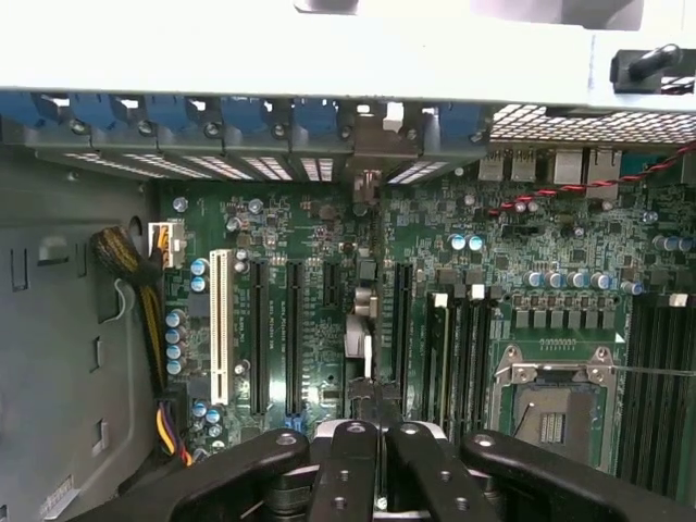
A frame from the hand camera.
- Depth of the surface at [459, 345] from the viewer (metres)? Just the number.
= 0.251
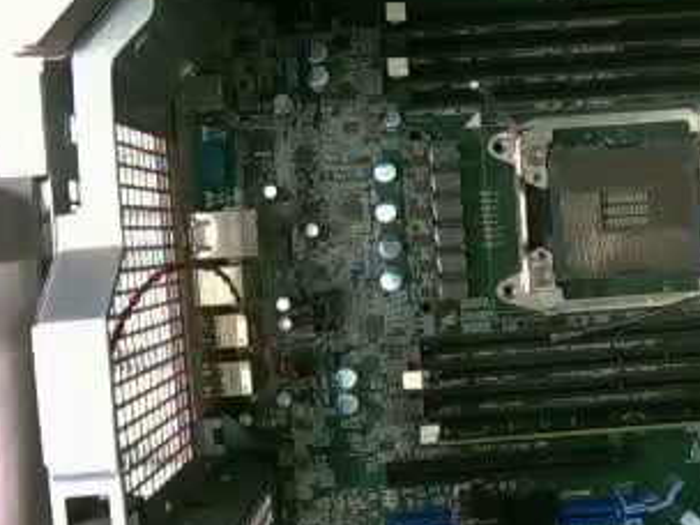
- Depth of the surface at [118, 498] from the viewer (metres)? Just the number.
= 0.213
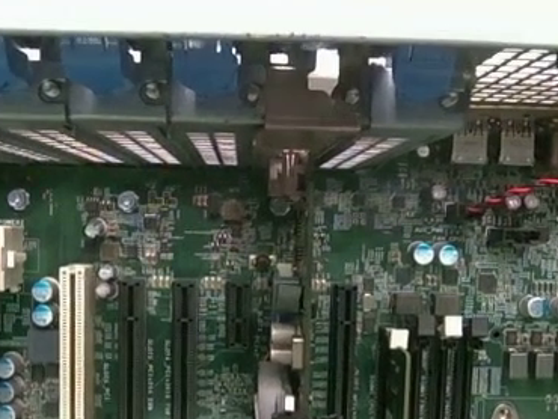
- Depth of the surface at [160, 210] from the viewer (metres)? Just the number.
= 0.230
